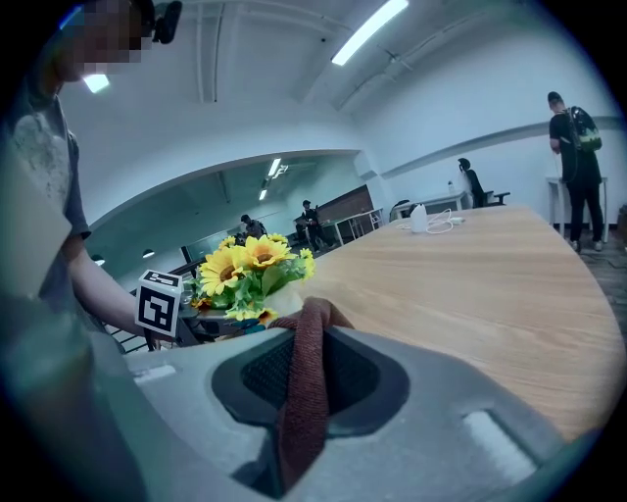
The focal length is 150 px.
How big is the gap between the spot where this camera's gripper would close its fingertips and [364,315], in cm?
15.2

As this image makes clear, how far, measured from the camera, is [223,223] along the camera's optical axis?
5475 mm

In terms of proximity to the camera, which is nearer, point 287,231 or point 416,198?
point 416,198

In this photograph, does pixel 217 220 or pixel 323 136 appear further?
pixel 217 220

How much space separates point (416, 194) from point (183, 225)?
7.63 m

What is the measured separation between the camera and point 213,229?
5291 mm

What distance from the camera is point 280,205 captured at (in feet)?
21.17

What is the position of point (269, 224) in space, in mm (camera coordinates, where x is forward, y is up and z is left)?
(6043, 1178, 1930)

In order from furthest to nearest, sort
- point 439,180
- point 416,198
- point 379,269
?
1. point 416,198
2. point 439,180
3. point 379,269

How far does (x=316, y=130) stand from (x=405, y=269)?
3041mm

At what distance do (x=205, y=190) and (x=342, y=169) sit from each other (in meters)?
4.80

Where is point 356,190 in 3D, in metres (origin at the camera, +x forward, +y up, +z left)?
(3.746, 1.651, -1.096)

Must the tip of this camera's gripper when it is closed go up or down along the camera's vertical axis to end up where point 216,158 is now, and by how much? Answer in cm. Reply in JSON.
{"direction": "up", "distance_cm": 135.1}

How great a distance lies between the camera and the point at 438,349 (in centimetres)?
11.3

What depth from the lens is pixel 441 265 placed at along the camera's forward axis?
0.26 meters

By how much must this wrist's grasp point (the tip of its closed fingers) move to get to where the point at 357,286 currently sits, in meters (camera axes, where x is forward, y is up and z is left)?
(0.213, -0.025, -0.100)

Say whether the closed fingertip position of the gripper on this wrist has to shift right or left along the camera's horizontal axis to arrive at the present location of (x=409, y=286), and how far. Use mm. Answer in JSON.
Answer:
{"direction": "right", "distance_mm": 180}

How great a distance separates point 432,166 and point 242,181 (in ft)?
18.67

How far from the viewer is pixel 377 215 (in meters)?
3.31

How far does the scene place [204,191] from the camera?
4443 mm

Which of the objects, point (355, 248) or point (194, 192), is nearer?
point (355, 248)

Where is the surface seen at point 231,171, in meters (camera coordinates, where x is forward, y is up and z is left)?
(3.862, 2.486, 2.577)

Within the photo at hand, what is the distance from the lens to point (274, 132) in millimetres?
1965

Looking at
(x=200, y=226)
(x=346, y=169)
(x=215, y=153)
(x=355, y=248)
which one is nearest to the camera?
(x=355, y=248)

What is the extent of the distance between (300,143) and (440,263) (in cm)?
272.0

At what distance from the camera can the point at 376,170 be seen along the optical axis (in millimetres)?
2906

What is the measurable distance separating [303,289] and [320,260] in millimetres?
254
